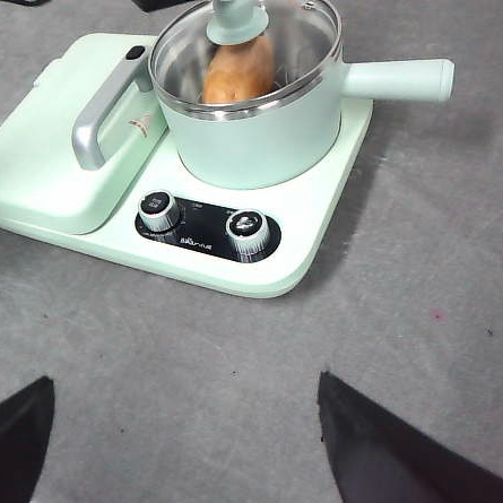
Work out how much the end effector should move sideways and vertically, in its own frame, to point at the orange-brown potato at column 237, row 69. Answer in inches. right: 1.7 in, up: 2.9 in
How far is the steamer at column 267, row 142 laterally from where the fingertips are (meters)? right: 0.064 m
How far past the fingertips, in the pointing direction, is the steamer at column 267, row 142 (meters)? 0.308 m
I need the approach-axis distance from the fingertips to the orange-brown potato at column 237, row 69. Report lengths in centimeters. 33.9 cm
